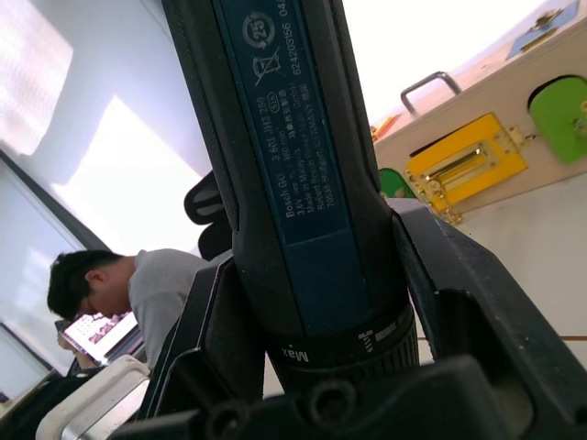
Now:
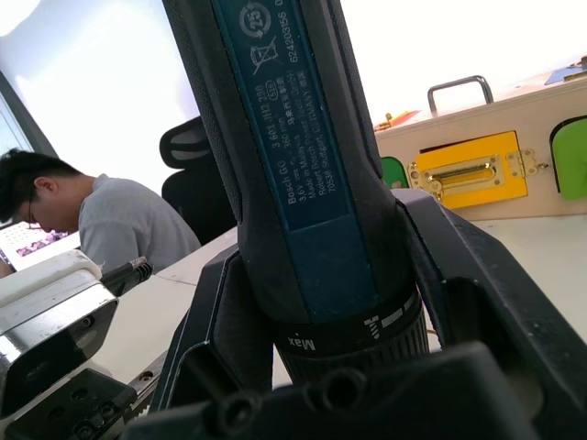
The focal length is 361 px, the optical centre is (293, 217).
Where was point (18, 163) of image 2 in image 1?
[68, 266]
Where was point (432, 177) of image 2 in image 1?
[429, 177]
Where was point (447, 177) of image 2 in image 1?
[443, 173]
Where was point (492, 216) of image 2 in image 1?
[498, 198]
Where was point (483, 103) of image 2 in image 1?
[453, 95]
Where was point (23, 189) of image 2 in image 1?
[78, 287]
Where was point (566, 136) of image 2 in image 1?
[541, 103]
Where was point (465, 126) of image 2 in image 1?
[443, 121]
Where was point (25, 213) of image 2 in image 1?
[86, 307]
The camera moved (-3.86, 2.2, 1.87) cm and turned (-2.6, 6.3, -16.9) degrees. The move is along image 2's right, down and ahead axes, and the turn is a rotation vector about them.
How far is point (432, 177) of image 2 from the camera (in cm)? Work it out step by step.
Match in image 1: (429, 177)
Lens distortion: small
Without the rotation = (429, 177) rotated by (2.6, -6.3, 16.9) degrees = (394, 197)
Shift in x = 394 − 432 = -38 px
Pixels from centre = 394 − 293 = 101 px
Depth = (focal length × move right − pixels from centre × move ahead) ÷ shift = (361 × (-3.86) − 101 × 1.87) ÷ (-38) = (-1393.46 − 188.87) ÷ (-38) = -1582.33 ÷ (-38) = 41.6 cm
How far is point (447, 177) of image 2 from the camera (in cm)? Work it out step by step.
Match in image 1: (443, 173)
Lens distortion: small
Without the rotation = (443, 173) rotated by (2.6, -6.3, 16.9) degrees = (408, 197)
Shift in x = 408 − 447 = -39 px
Pixels from centre = 408 − 293 = 115 px
Depth = (focal length × move right − pixels from centre × move ahead) ÷ shift = (361 × (-3.86) − 115 × 1.87) ÷ (-39) = (-1393.46 − 215.05) ÷ (-39) = -1608.51 ÷ (-39) = 41.2 cm
